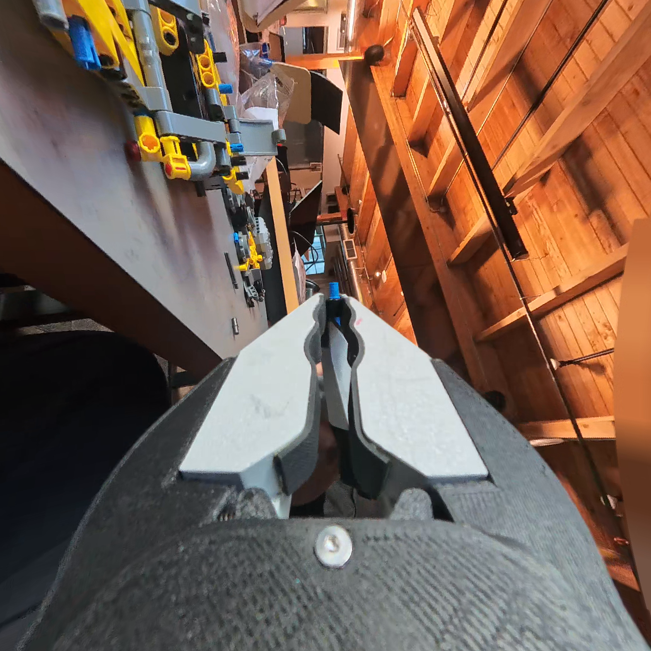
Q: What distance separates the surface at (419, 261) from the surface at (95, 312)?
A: approx. 4.944 m
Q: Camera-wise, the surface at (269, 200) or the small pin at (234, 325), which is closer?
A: the small pin at (234, 325)
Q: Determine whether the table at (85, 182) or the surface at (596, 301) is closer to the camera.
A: the table at (85, 182)
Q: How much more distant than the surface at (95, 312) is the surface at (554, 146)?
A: approx. 2.652 m
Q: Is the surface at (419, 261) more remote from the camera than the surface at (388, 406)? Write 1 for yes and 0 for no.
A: 1
